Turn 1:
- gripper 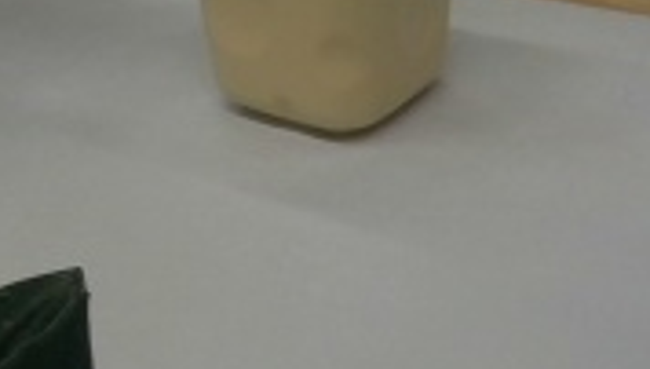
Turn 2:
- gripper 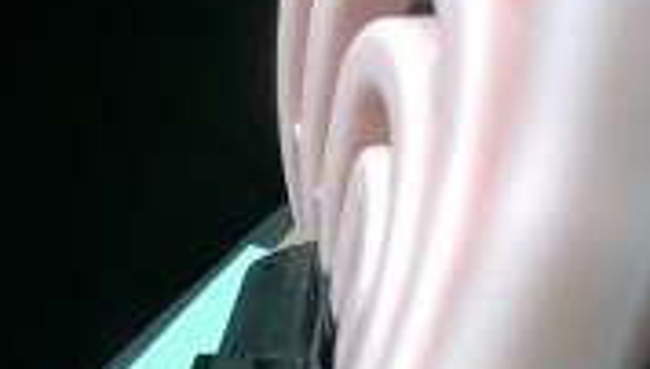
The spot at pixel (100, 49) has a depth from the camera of 47.9 inches.
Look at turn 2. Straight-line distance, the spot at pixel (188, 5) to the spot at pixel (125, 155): 10.2 inches.
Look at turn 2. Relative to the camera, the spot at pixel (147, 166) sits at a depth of 50.7 inches.
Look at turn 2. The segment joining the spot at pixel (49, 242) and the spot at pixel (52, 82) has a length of 9.2 inches.
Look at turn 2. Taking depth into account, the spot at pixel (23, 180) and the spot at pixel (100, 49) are 8.9 inches apart.
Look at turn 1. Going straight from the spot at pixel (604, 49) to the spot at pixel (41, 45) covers 11.2 inches.
